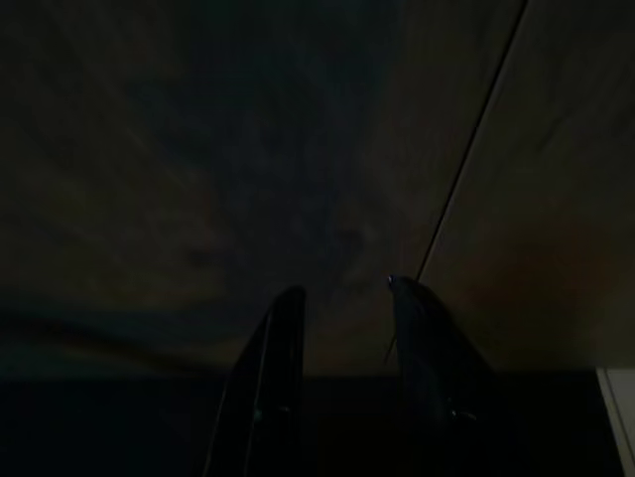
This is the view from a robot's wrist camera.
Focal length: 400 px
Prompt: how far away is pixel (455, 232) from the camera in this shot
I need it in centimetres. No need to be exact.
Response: ~21 centimetres.

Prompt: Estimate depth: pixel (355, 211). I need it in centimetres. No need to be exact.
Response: ~19 centimetres.

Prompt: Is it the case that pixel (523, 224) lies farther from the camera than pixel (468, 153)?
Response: Yep.

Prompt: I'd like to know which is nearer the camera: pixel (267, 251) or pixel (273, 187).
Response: Pixel (273, 187).

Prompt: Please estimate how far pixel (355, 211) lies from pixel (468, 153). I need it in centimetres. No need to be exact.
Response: ~6 centimetres.

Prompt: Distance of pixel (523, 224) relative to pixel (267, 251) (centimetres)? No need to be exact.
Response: ~14 centimetres.

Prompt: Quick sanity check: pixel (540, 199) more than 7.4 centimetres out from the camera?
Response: Yep.

